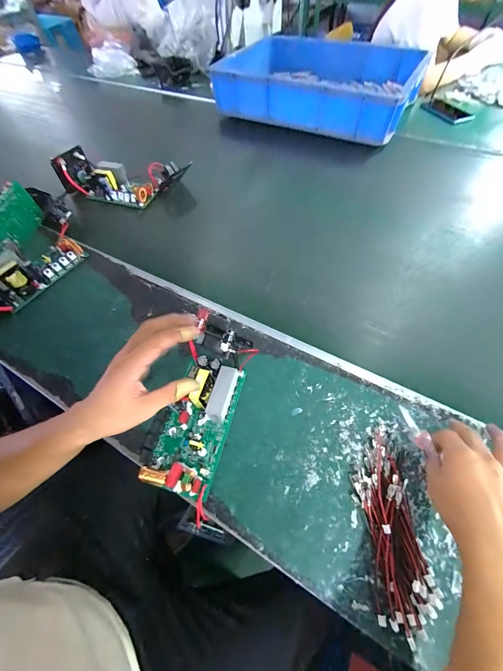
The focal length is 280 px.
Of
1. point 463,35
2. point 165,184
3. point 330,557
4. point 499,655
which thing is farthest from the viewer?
point 463,35

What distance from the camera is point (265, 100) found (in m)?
0.888

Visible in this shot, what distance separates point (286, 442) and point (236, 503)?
10.0cm

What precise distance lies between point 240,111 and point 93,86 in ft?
3.859

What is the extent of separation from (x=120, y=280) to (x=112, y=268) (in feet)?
0.145

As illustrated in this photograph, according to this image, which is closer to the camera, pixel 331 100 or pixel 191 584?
pixel 191 584

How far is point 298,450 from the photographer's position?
0.395 m

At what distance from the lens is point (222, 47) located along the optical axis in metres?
1.143

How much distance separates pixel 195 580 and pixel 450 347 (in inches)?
39.26

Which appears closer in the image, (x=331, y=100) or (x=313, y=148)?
(x=331, y=100)

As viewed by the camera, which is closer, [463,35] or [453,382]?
[453,382]

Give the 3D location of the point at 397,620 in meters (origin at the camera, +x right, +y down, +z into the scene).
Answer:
(0.152, 0.296, 0.294)

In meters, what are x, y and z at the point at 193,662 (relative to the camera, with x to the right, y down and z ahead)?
(-0.083, 0.470, 0.408)

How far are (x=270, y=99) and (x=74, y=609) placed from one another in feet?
3.987

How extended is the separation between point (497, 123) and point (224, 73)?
2.857 ft

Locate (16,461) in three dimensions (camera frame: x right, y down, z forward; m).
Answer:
(-0.253, 0.136, 0.306)

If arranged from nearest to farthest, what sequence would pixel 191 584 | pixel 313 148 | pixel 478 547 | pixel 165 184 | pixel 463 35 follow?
1. pixel 478 547
2. pixel 191 584
3. pixel 165 184
4. pixel 313 148
5. pixel 463 35

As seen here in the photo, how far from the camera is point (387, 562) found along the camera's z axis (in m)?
0.315

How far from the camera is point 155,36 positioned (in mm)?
1356

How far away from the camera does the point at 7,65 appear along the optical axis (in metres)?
1.830

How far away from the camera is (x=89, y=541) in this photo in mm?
441

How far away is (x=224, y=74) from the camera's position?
933 mm

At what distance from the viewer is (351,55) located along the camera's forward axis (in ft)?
3.397
